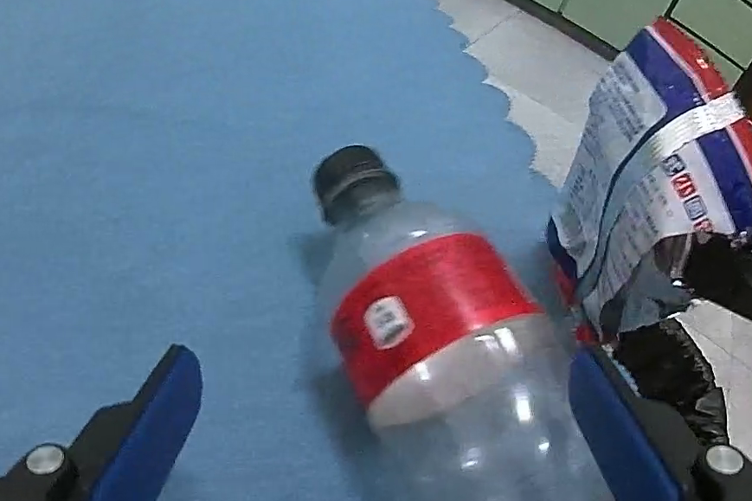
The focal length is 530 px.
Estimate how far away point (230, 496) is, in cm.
13.5
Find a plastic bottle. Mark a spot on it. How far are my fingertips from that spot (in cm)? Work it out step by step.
Where the fingertips would meet: at (388, 355), depth: about 13.1 cm
Plastic bottle: at (457, 368), depth: about 12.4 cm
Forward = object depth - fingertip depth = 12.4 - 13.1 = -0.7 cm
Right of the fingertips: about 1.6 cm
Down from the fingertips: about 0.2 cm
Total distance = sqrt(forward^2 + right^2 + down^2) = sqrt((-0.7)^2 + 1.6^2 + 0.2^2) = 1.8 cm
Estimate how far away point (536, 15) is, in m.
1.959
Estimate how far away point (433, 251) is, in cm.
13.9
